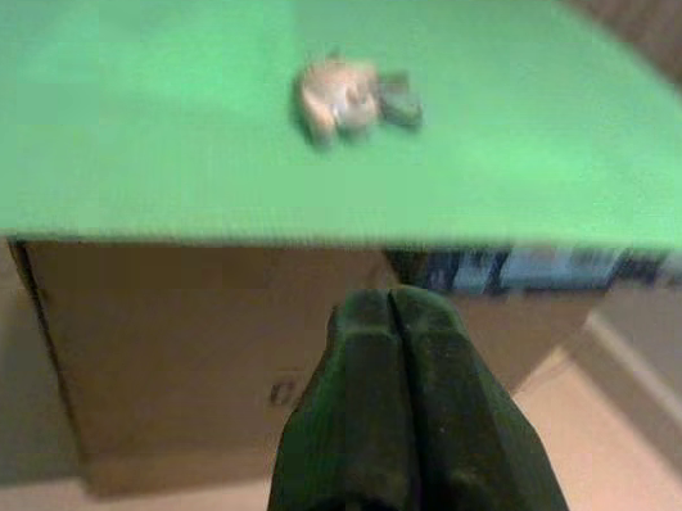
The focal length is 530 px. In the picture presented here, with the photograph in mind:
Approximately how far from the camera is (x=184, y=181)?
223 mm

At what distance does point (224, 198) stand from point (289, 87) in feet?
0.352

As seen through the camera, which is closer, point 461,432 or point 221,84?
point 461,432

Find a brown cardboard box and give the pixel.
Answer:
(192, 333)

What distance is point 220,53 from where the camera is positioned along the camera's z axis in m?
0.313

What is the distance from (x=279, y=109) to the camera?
280 mm

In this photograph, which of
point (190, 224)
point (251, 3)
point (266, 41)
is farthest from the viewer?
point (251, 3)

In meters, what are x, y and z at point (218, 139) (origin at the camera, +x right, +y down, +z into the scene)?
(-0.057, -0.055, 0.250)

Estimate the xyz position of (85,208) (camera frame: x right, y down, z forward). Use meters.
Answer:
(-0.097, -0.018, 0.200)

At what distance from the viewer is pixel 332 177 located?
0.808ft

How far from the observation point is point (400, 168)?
0.264 metres

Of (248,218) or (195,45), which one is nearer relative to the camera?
(248,218)

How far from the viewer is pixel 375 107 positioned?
10.71 inches

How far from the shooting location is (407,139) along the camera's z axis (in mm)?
286

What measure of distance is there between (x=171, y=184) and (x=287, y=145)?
0.063 metres

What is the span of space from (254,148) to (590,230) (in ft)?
0.567

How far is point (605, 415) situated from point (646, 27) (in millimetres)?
633

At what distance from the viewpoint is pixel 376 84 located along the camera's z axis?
0.927 ft
